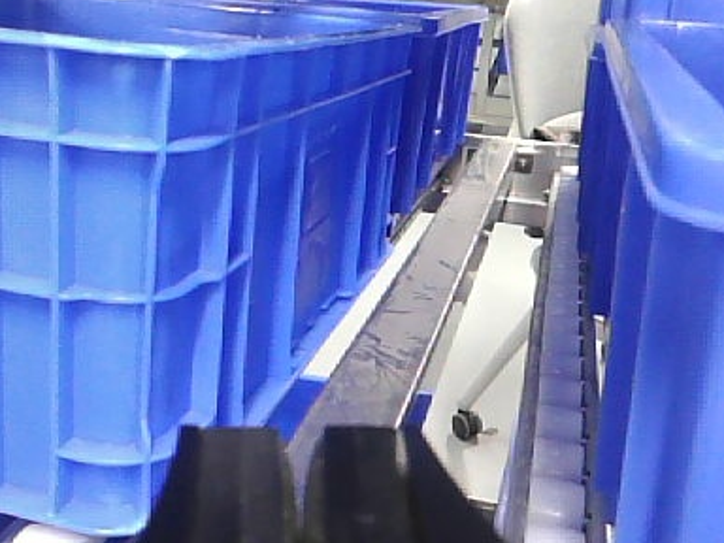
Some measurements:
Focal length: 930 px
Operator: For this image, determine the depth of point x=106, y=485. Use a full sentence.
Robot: Point x=106, y=485 has a depth from the camera of 304 mm.
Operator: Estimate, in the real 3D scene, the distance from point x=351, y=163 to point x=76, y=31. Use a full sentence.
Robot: The segment joining point x=351, y=163 and point x=76, y=31 has a length of 300 mm.
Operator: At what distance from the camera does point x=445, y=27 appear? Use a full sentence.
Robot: Judging by eye, point x=445, y=27 is 713 mm from the camera.
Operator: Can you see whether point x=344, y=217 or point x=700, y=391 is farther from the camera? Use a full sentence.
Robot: Of point x=344, y=217 and point x=700, y=391, the more remote from the camera is point x=344, y=217.
